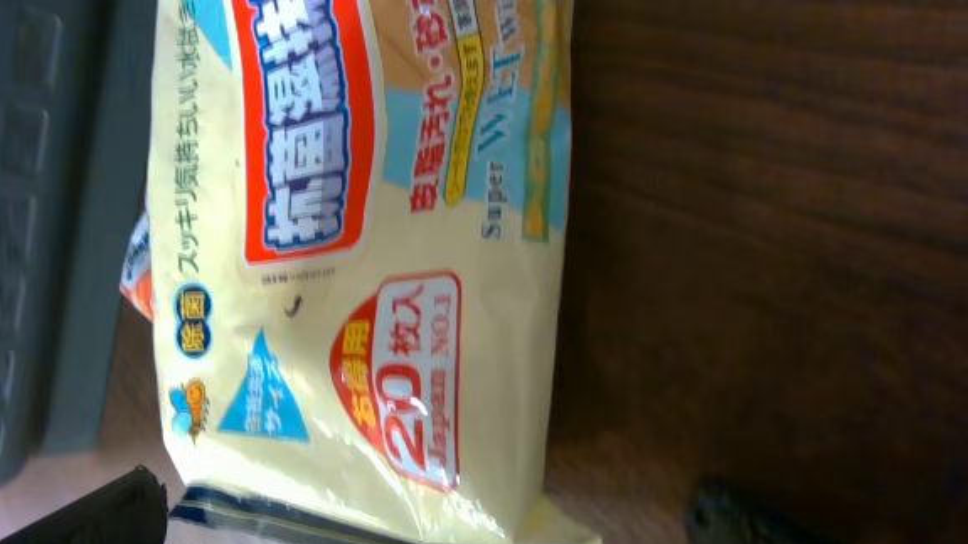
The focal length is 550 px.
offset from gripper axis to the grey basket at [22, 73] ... 16.1 centimetres left; 6.5 centimetres up
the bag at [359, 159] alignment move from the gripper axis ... 1.4 centimetres left; 5.0 centimetres up
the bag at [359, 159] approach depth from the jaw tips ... 4.9 centimetres
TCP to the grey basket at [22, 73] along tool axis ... 16.1 centimetres
